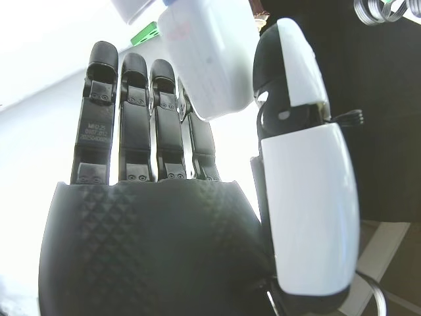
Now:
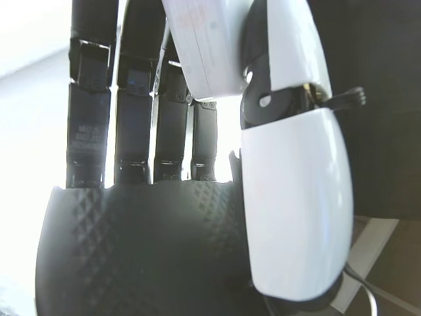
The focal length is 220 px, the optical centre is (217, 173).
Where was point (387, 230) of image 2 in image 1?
[399, 233]
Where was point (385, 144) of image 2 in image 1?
[389, 147]
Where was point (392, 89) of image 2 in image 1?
[393, 93]
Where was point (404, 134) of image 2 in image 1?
[407, 137]
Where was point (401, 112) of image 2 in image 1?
[403, 116]
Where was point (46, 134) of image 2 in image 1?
[61, 147]
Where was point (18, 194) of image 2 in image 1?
[36, 203]
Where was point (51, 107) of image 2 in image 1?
[66, 122]
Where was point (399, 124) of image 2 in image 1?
[402, 127]
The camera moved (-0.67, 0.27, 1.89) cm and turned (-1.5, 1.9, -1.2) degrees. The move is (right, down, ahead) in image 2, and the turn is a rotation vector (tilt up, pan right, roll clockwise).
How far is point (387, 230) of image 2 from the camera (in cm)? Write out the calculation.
Same point in image 1: (399, 233)
Lens distortion: too large to triangulate
Estimated depth ≈ 177.0 cm
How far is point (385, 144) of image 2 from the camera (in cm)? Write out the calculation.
Same point in image 1: (389, 147)
Lens distortion: too large to triangulate
Estimated depth ≈ 67.7 cm
